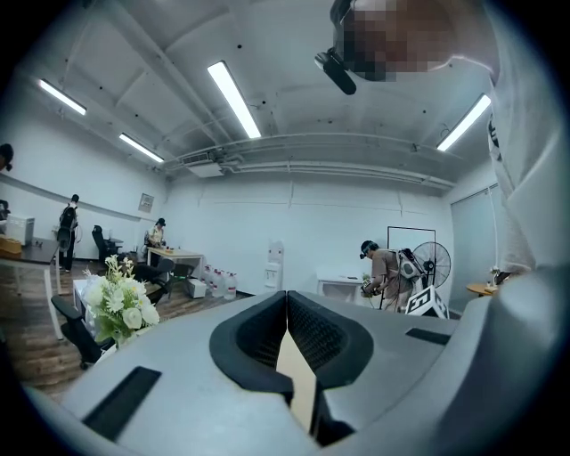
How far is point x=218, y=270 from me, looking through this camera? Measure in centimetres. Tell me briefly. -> Point x=218, y=270 lies at roughly 283 cm from the camera.
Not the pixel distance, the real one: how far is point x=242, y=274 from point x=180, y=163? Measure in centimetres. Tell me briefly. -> The distance separating point x=242, y=274 and point x=180, y=163 is roughly 372 cm.
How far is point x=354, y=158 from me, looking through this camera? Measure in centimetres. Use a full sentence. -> From the viewpoint of this photo, point x=354, y=158 is 278 cm away.
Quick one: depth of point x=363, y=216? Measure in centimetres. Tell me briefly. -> Along the camera's viewing axis, point x=363, y=216 is 270 cm out.
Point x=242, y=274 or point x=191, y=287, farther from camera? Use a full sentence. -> Comparing point x=242, y=274 with point x=191, y=287, the object at greater depth is point x=242, y=274.
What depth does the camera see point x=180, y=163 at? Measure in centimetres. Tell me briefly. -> The camera's distance to point x=180, y=163 comes out to 322 cm.
